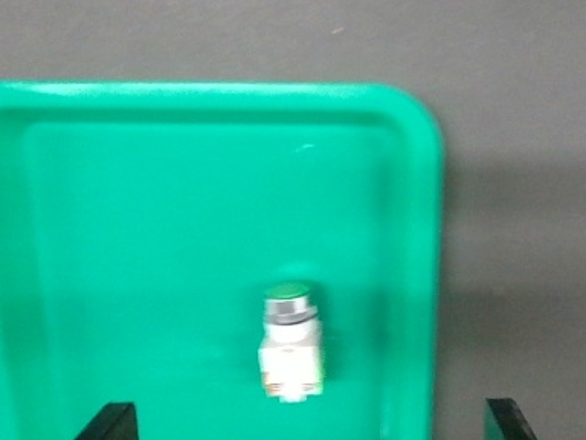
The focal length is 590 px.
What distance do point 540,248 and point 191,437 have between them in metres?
0.252

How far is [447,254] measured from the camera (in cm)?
34.0

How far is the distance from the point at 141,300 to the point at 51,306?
0.189 feet

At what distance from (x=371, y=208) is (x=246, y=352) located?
0.394ft

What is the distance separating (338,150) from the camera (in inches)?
13.07

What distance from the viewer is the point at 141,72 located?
33.9 centimetres

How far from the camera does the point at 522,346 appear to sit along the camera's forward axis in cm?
34.8

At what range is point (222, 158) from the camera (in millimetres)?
343

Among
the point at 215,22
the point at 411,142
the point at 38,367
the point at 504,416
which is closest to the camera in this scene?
the point at 504,416

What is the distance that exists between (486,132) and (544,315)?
116 millimetres

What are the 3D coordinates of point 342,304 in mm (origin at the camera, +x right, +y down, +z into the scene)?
(30, 51, 355)

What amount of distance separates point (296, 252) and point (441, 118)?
0.114m

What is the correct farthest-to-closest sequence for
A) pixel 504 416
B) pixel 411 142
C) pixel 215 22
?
pixel 215 22 > pixel 411 142 > pixel 504 416

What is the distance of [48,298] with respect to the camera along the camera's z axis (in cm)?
38.0

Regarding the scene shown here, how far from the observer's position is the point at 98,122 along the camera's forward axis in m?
0.348

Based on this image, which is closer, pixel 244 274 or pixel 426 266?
pixel 426 266

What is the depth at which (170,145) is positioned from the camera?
345mm

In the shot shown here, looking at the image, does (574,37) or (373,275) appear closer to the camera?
(574,37)

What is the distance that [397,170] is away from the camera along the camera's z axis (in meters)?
0.320

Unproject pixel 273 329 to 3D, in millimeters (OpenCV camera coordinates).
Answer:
(-10, 61, 334)

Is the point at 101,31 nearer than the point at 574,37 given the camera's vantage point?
No

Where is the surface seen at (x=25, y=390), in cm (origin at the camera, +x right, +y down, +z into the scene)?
(-16.2, 10.4, 37.7)

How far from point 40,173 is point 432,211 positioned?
0.748ft
